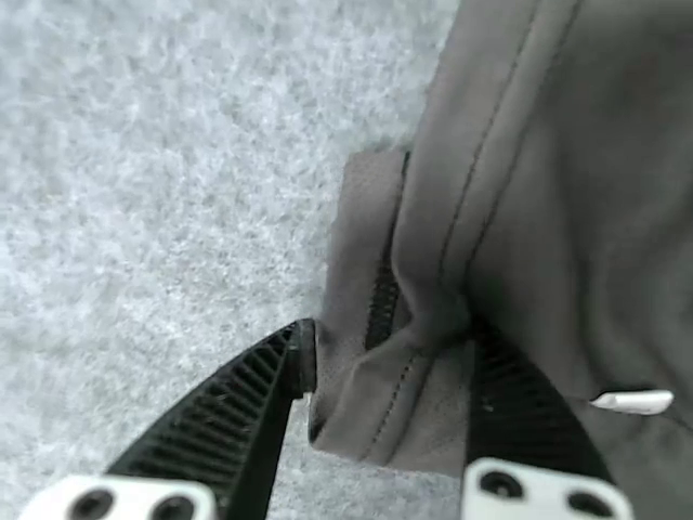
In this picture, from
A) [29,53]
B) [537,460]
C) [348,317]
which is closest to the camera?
[537,460]

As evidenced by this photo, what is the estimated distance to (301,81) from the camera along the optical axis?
0.105m

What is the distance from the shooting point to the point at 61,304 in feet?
0.417

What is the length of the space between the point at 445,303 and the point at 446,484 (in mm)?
67

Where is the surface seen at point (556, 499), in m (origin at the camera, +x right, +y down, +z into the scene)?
(0.031, 0.035, 0.069)

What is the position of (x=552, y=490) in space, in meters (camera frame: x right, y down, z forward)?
(0.032, 0.034, 0.071)

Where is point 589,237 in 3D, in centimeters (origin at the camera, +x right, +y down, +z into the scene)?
(6.2, -0.4, 12.0)

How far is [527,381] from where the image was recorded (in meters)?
0.100

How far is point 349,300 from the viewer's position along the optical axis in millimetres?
124

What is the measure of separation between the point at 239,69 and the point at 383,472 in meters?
0.122

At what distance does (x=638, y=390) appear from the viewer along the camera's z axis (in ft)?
0.446

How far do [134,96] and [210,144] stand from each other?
1.8 centimetres

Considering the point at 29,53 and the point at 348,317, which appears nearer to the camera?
the point at 29,53

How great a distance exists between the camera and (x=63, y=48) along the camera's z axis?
0.334 feet

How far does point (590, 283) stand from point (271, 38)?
96 millimetres

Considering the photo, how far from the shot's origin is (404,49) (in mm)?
103

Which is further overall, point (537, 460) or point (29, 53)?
point (29, 53)

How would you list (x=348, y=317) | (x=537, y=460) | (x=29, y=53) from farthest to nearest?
(x=348, y=317), (x=29, y=53), (x=537, y=460)

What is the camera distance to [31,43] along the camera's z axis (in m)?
0.101

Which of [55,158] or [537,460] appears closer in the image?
[537,460]

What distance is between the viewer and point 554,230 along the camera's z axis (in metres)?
0.118

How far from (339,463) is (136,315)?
75 millimetres

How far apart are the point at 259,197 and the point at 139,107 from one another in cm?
3.2
